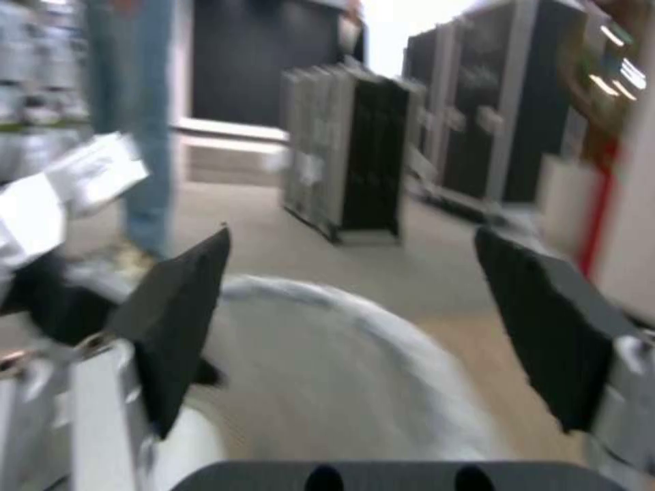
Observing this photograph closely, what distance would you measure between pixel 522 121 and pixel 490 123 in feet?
0.852

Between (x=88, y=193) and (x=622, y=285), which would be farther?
(x=622, y=285)

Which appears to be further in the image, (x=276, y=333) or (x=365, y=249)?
(x=365, y=249)

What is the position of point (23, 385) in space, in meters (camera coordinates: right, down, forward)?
(-0.143, 0.049, 0.150)

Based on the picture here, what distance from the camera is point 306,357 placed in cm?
22.1

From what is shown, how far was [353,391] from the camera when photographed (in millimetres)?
203

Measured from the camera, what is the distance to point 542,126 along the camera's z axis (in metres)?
2.608

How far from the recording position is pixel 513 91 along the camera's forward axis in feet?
8.049

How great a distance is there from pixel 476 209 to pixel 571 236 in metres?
0.987

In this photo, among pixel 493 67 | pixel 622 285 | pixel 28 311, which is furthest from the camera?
pixel 493 67

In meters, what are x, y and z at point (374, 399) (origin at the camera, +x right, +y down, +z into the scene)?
(0.027, 0.069, 0.192)

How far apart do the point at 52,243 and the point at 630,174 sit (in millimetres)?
1845

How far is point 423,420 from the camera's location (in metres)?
0.165

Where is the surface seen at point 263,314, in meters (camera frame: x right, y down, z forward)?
(-0.045, 0.036, 0.226)

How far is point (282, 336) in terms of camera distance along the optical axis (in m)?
0.226

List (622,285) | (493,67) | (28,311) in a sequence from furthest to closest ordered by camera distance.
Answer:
(493,67) > (622,285) > (28,311)

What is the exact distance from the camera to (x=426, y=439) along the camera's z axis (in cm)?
16.3

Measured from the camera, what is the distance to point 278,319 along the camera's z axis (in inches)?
8.83

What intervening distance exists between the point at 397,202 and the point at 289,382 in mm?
1885

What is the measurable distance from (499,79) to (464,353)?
2.102m

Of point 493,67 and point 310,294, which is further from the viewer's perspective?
point 493,67

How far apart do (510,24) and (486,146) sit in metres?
0.667

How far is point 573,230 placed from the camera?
1749 millimetres
